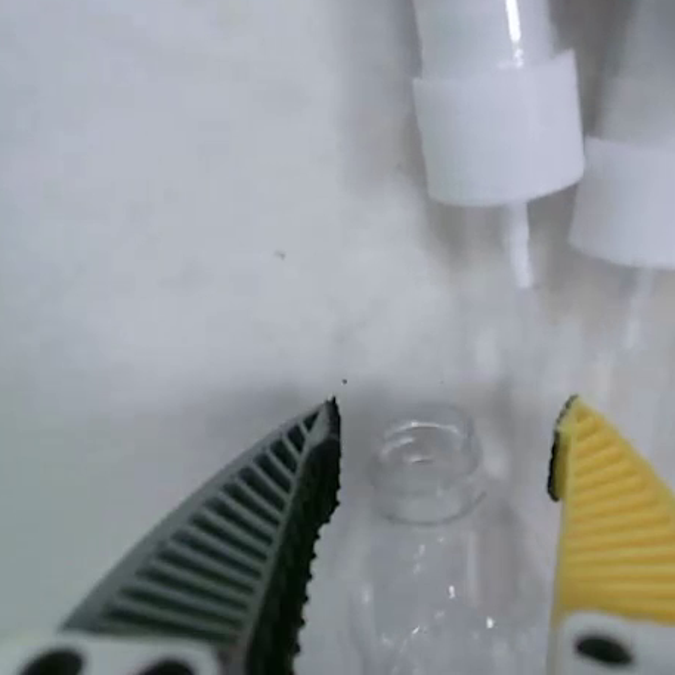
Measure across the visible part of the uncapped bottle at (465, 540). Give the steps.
Real span ≈ 4.2 cm
Edges: (361, 540), (525, 540)
Apparent span = 525 − 361 = 164 px
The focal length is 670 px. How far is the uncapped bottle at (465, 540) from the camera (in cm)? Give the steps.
Distance = focal length × real span ÷ apparent span = 670 × 4.2 ÷ 164 = 17.2 cm
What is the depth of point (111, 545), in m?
0.164
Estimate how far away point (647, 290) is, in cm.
13.8
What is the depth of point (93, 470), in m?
0.153
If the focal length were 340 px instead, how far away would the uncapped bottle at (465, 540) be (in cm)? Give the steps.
Distance = focal length × real span ÷ apparent span = 340 × 4.2 ÷ 164 = 8.7 cm
